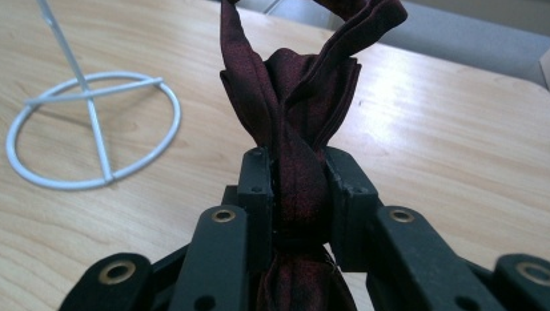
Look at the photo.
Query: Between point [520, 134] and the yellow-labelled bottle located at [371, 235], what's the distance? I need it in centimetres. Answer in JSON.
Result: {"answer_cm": null}
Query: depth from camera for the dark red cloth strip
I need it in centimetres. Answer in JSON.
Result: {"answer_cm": 9.0}
